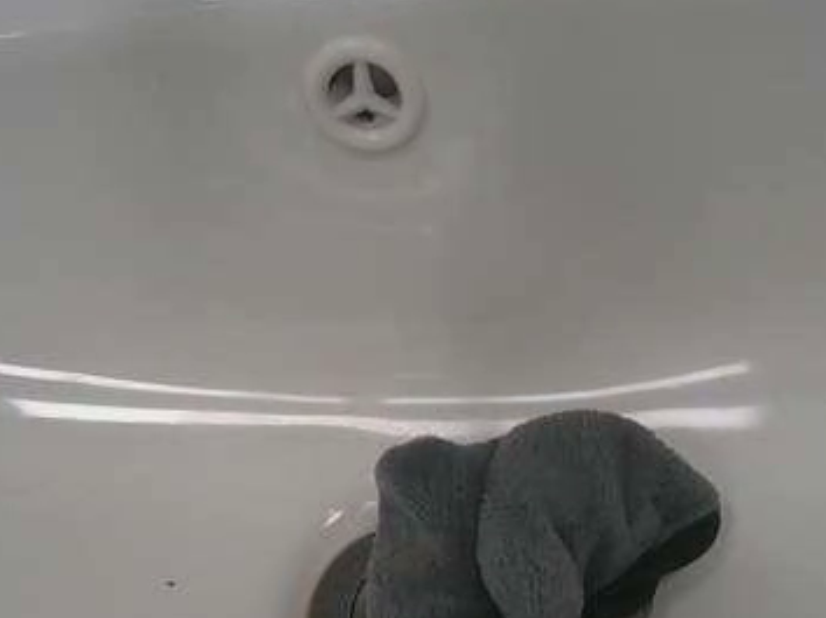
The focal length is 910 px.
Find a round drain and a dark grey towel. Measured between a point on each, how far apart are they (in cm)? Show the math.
Round drain: at (362, 94), depth ~ 21.8 cm
Dark grey towel: at (523, 544), depth ~ 18.6 cm
Gap across the image ~ 11.1 cm
Depth gap = 21.8 - 18.6 = 3.2 cm
Distance = sqrt(gap across the image**2 + depth gap**2) = sqrt(11.1**2 + 3.2**2) = 11.6 cm
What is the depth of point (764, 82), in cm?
20.7
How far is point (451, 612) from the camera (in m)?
0.188
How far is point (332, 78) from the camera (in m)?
0.216
